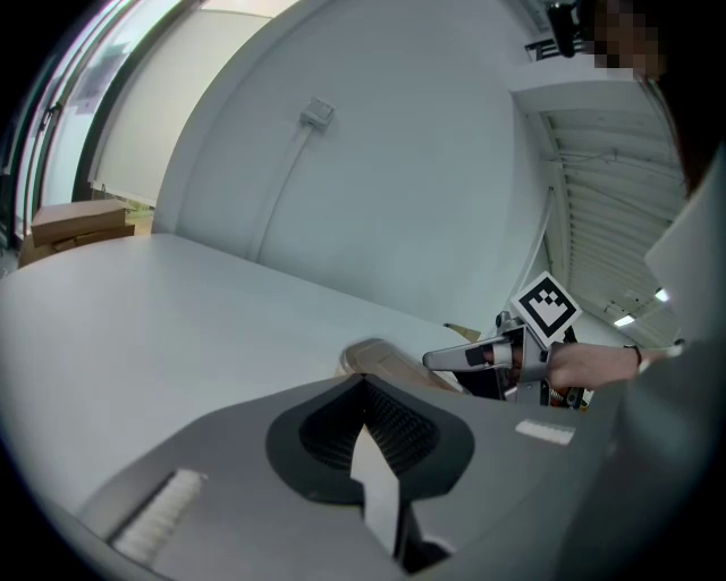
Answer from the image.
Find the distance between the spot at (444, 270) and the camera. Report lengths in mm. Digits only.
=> 830
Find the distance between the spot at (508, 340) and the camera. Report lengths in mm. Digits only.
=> 165
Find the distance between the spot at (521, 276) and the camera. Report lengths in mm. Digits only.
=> 1294
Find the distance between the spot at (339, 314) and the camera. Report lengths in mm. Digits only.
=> 440
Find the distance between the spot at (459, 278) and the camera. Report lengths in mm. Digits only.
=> 909
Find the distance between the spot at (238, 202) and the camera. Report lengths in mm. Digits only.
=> 420
